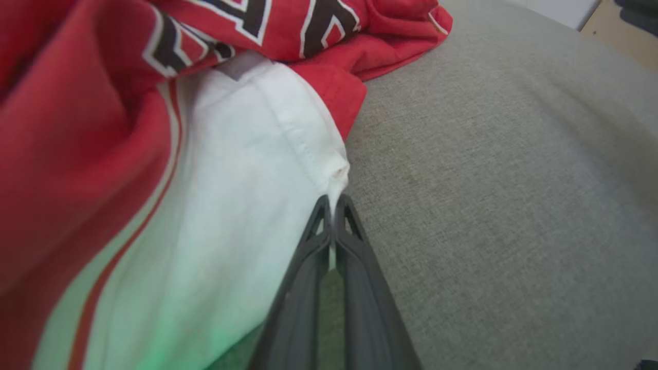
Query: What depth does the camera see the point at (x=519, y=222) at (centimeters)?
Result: 12.5 centimeters
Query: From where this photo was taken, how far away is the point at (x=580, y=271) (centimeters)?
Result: 11.4 centimeters
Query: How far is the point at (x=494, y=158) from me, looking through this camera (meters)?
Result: 0.147 meters
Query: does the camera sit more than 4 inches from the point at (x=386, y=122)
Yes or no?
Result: yes
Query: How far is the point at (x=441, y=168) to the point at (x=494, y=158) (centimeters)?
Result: 4.0 centimeters
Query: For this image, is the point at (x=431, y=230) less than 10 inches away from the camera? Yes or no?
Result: yes
